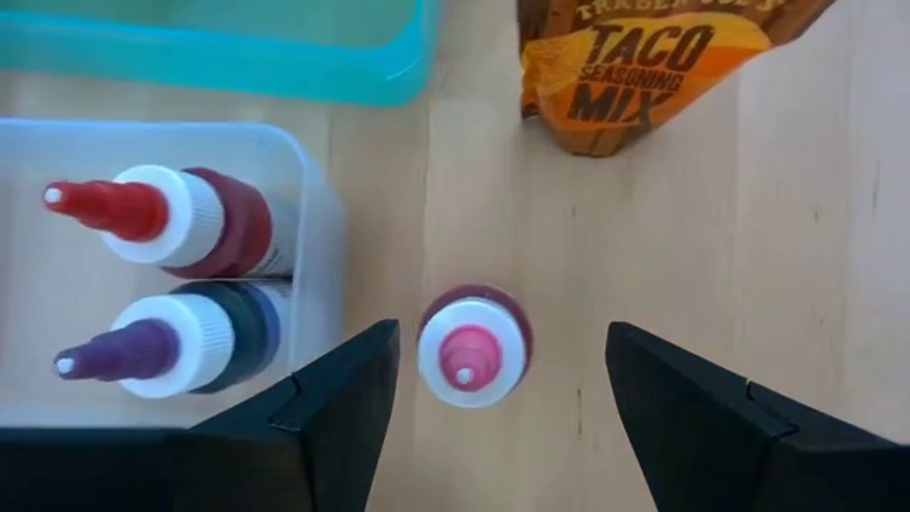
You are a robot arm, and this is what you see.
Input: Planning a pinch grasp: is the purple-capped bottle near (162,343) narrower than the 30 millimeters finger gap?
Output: yes
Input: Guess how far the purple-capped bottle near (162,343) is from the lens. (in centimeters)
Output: 12 centimeters
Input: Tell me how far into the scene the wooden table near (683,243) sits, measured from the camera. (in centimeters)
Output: 21 centimeters
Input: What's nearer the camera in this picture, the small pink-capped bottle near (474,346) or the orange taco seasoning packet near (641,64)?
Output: the small pink-capped bottle
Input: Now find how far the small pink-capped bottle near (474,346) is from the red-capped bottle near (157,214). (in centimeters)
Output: 9 centimeters
